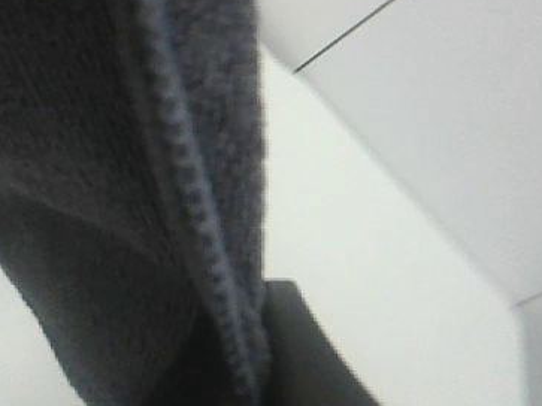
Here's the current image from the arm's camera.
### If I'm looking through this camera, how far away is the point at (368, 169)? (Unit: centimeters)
91.0 cm

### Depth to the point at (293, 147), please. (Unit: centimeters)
79.4 cm

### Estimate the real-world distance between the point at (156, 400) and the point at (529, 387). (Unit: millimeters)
927 mm

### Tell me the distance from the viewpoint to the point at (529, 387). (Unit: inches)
36.6 in

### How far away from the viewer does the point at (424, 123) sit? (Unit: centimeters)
85.3 cm

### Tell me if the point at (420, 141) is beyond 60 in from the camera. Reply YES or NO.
NO

